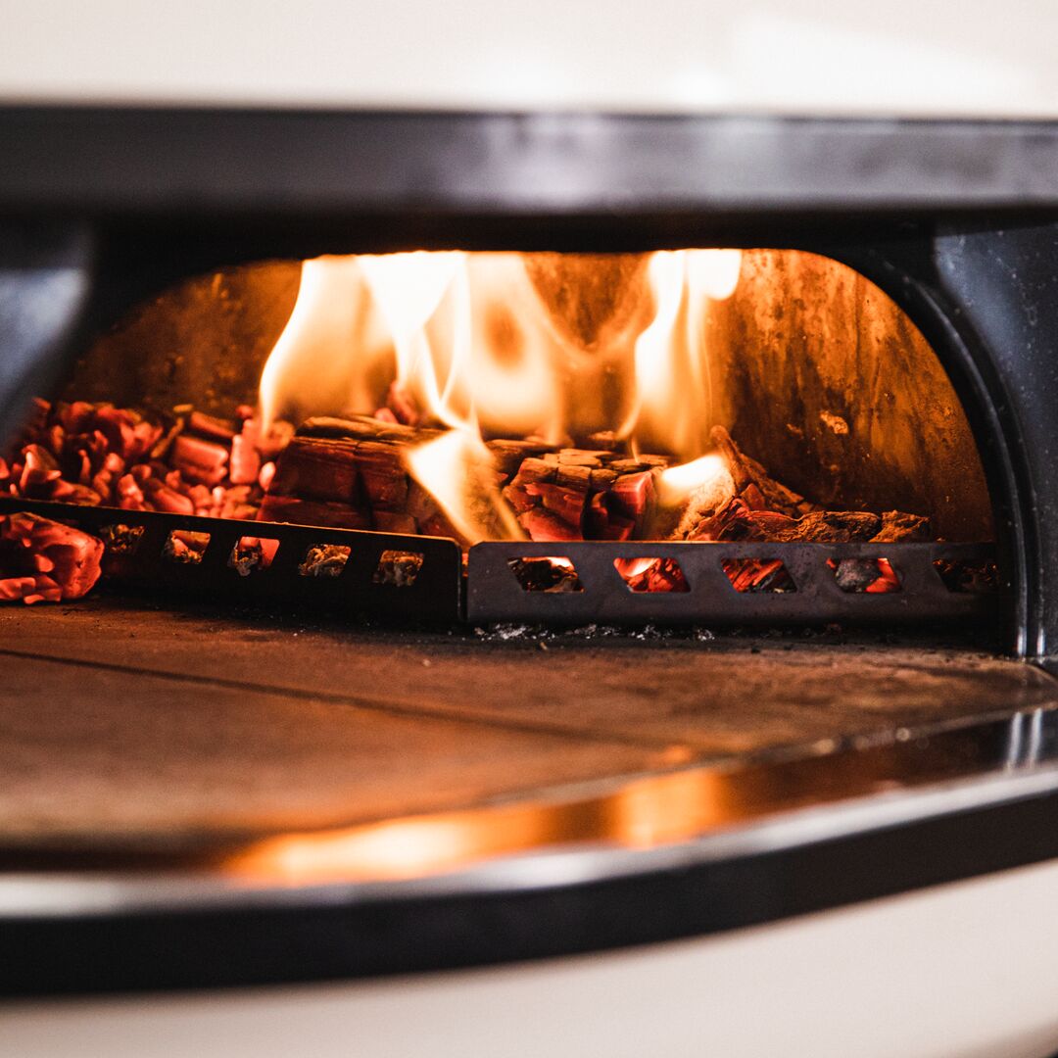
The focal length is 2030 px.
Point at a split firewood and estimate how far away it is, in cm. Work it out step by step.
Location: (408, 507)
Edge pixels: (275, 473), (652, 495)
Apparent size = √((652 − 275)² + (495 − 473)²) = 378 px
Actual size ≈ 21.0 cm
Distance = focal length × actual size ÷ apparent size = 2030 × 21.0 ÷ 378 = 112.8 cm
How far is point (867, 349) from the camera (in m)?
1.116
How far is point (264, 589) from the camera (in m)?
1.078
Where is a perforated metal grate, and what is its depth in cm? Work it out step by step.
Location: (721, 593)
Edge pixels: (471, 589), (991, 593)
Apparent size = √((991 − 471)² + (593 − 589)²) = 520 px
Actual size ≈ 26.0 cm
Distance = focal length × actual size ÷ apparent size = 2030 × 26.0 ÷ 520 = 101.5 cm
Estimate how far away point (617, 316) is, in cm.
120.7
